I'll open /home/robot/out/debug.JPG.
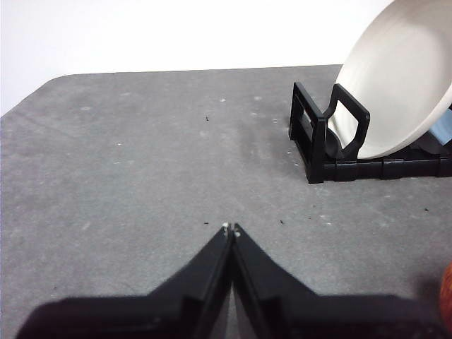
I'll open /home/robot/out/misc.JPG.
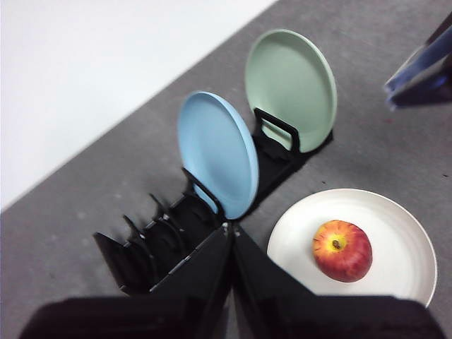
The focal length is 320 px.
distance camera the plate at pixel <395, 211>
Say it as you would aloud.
forty-three centimetres
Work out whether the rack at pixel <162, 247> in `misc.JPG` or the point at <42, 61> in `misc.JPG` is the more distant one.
the point at <42, 61> in `misc.JPG`
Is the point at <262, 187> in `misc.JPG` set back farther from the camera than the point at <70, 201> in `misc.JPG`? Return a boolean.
false
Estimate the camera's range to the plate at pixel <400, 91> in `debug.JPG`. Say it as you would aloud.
thirty-seven centimetres
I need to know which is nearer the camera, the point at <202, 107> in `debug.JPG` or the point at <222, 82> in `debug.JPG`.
the point at <202, 107> in `debug.JPG`
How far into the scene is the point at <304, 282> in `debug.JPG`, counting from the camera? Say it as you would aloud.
twenty-five centimetres
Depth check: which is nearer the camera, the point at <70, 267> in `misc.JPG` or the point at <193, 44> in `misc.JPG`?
the point at <70, 267> in `misc.JPG`
